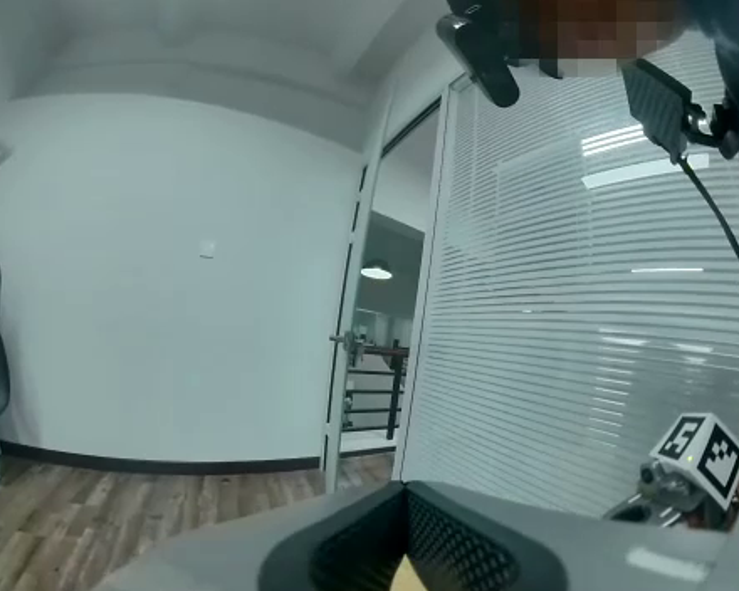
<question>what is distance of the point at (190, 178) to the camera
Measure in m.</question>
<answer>about 1.410 meters</answer>
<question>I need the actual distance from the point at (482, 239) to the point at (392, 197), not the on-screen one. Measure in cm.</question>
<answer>about 148.1 centimeters</answer>
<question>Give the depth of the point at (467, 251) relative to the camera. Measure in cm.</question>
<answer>about 83.3 centimeters</answer>
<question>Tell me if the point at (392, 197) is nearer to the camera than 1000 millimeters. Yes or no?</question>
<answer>no</answer>
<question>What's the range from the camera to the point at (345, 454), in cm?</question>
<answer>about 173.6 centimeters</answer>
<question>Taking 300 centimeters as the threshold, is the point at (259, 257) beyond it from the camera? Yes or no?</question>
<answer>no</answer>
